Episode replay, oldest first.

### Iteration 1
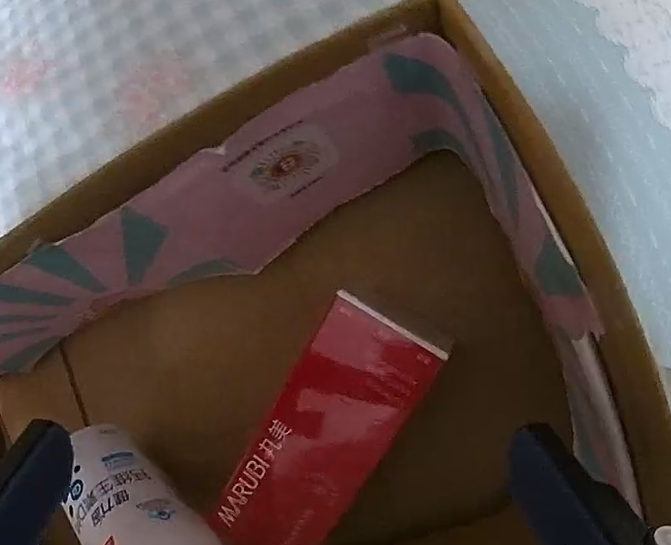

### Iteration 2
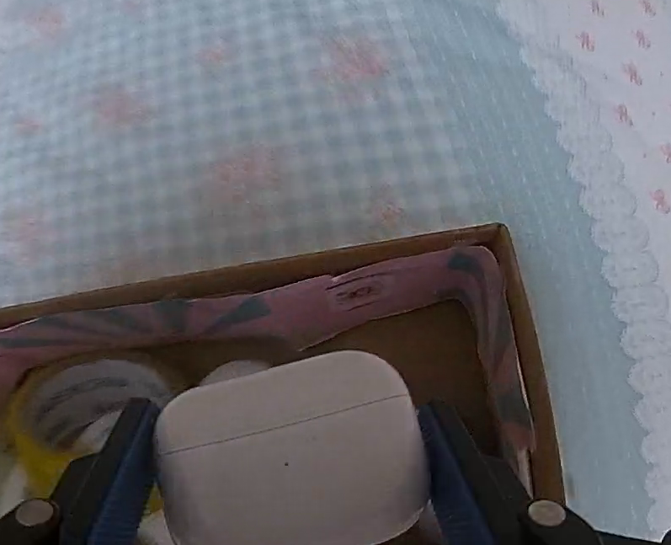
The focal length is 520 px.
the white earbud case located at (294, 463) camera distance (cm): 9.9
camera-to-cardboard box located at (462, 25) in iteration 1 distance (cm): 10.0
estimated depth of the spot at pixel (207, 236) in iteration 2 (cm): 30.2
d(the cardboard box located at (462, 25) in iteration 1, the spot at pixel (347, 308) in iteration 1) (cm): 9.1
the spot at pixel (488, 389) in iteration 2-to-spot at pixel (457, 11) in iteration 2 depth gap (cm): 7.3
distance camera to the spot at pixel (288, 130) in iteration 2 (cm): 31.1
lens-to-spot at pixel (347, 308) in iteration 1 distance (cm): 16.0
